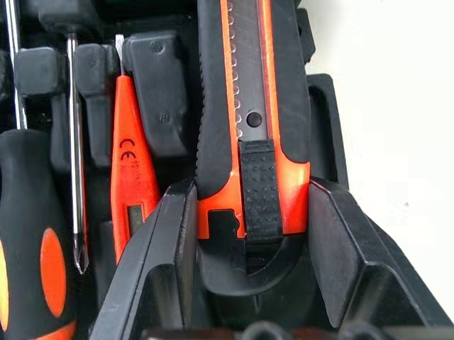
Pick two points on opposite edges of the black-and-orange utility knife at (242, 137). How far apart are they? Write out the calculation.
True size ≈ 3.4 cm
Opposite edges: (199, 137), (309, 138)
Size in pixels = √((309 − 199)² + (138 − 137)²) = 110 px
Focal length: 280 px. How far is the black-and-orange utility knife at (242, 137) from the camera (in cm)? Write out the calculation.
Distance = focal length × true size ÷ size in pixels = 280 × 3.4 ÷ 110 = 8.7 cm
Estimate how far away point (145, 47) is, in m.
0.109
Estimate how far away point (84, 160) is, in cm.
11.0
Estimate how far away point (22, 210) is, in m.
0.100
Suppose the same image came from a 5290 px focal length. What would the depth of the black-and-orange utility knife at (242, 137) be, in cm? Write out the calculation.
Distance = focal length × true size ÷ size in pixels = 5290 × 3.4 ÷ 110 = 163.5 cm
